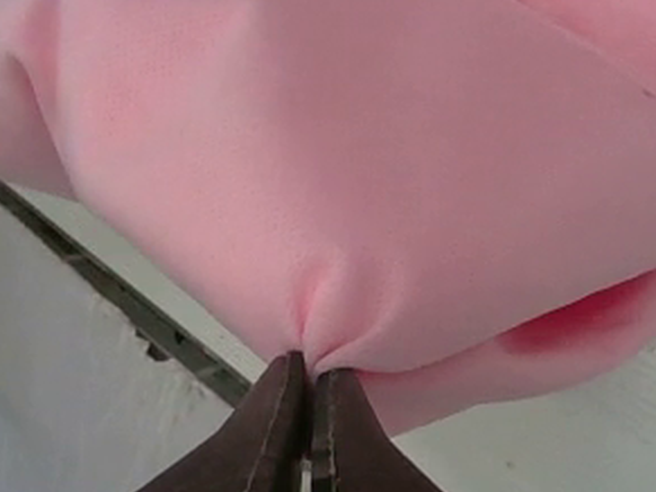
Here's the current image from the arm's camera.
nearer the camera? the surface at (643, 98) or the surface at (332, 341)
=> surface at (332, 341)
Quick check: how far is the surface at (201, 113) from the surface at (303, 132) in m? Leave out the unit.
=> 0.022
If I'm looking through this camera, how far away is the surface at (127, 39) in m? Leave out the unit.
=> 0.194
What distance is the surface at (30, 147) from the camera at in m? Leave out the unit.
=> 0.222
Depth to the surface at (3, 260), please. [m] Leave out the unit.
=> 0.453
